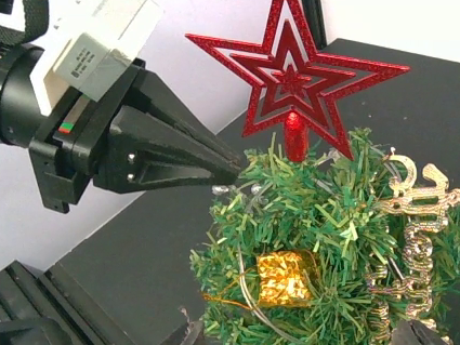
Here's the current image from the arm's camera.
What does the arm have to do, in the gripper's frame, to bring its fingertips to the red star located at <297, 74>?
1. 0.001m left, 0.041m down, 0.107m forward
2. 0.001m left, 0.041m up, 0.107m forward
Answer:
2. 0.001m left, 0.041m up, 0.107m forward
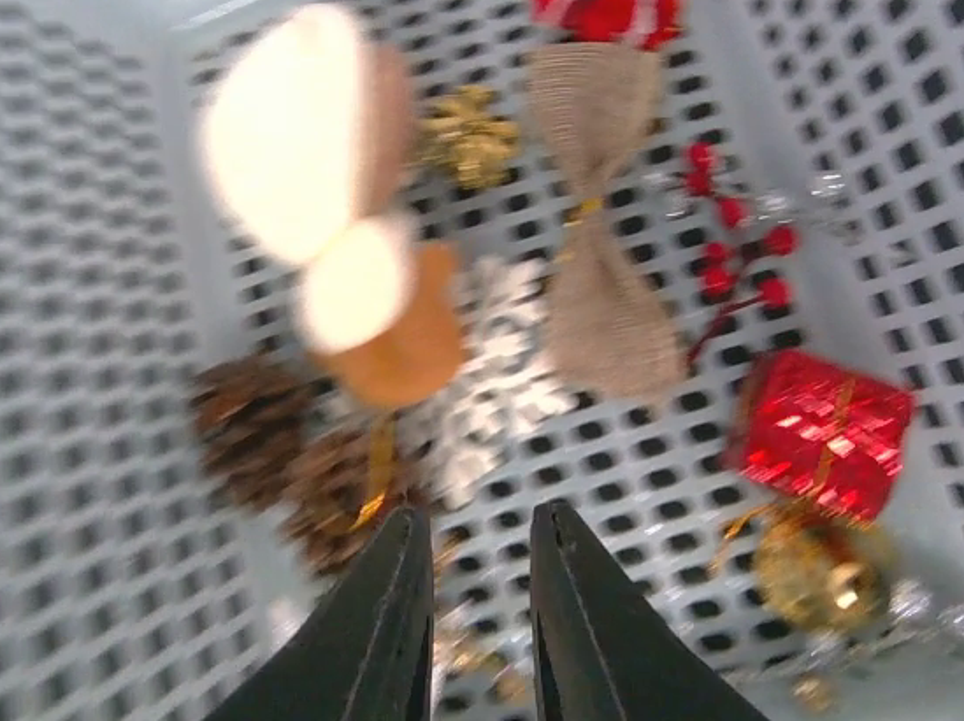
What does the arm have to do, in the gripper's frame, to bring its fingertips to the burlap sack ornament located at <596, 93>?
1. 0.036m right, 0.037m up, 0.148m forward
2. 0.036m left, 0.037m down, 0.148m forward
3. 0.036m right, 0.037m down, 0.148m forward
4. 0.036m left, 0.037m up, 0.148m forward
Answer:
1. 0.036m right, 0.037m up, 0.148m forward
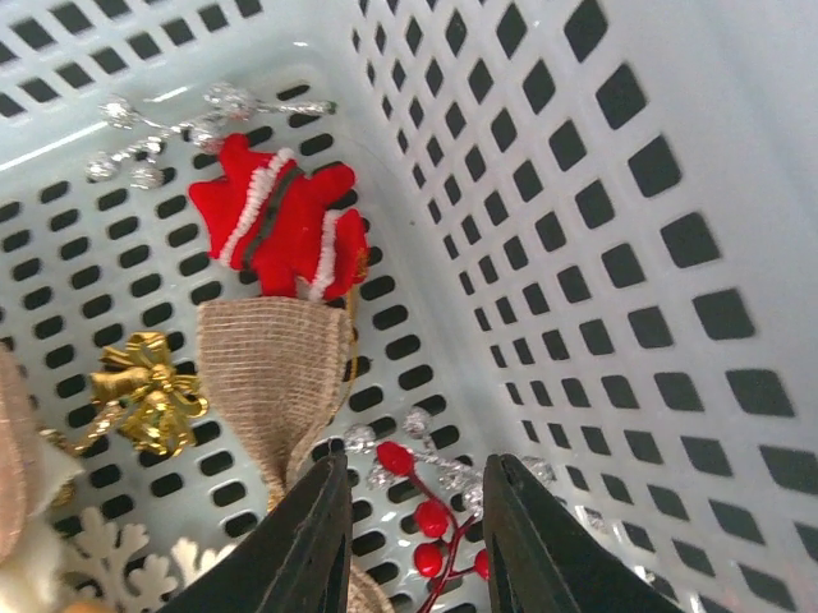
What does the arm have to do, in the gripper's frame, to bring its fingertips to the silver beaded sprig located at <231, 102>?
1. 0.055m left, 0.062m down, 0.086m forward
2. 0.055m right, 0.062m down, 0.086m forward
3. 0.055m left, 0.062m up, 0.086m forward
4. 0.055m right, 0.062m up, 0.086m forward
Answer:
3. 0.055m left, 0.062m up, 0.086m forward
